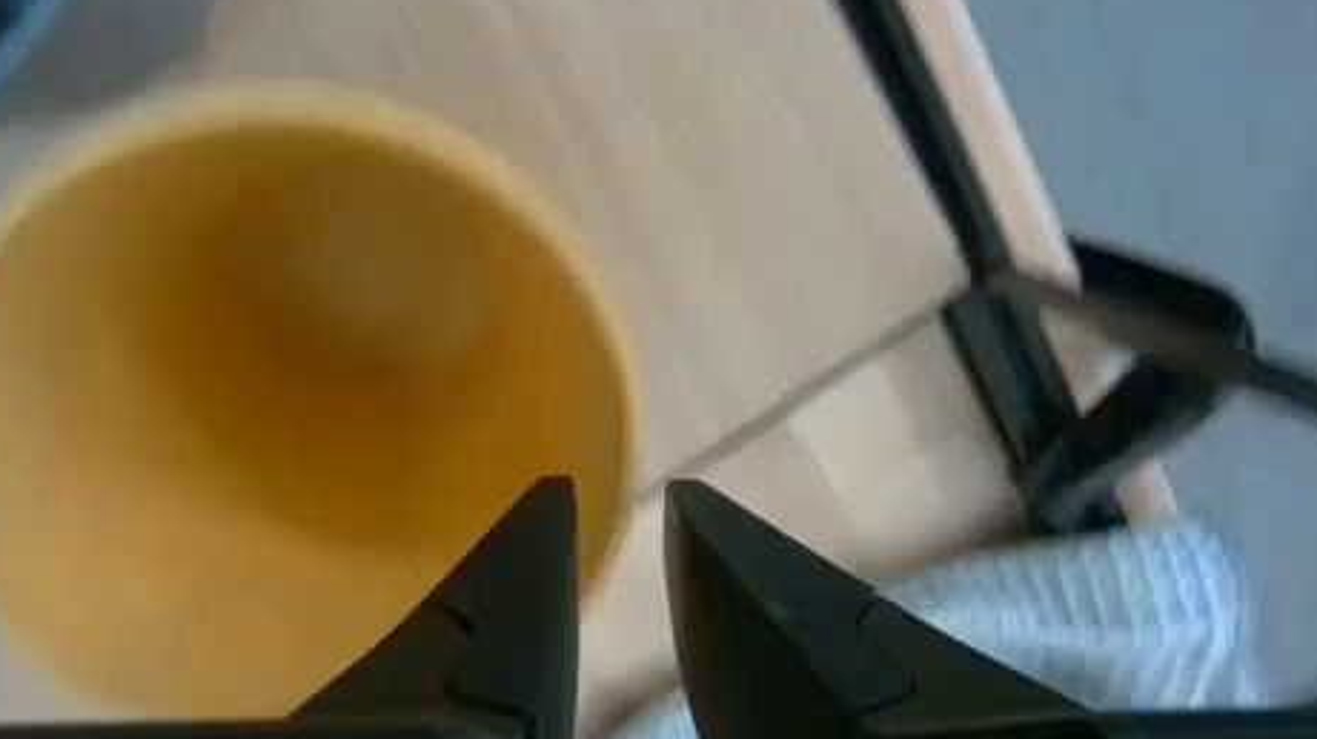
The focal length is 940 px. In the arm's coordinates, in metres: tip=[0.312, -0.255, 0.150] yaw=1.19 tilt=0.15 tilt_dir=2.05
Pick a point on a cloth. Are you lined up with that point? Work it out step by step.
Cloth: pixel (1109, 614)
Spot straight below the gripper: (555, 320)
Error right in the image ≈ 0.167 m
Error up in the image ≈ -0.095 m
Image right, in the arm's axes = (cos(yaw), sin(yaw)) = (cos(1.19), sin(1.19)) = (0.372, 0.928)
Image up, in the arm's axes = (-sin(yaw), cos(yaw)) = (-0.928, 0.372)
Move = error right × image right + error up × image up = 0.167 × (0.372, 0.928) + (-0.095) × (-0.928, 0.372) = (0.150, 0.120) m
New position = tip + move = (0.312, -0.255) + (0.150, 0.120) = (0.462, -0.135) m
Distance to move = √(0.150² + 0.120²) = 0.192 m
Lined up (within 0.02 m)? 0.192 ≥ 0.02, so no
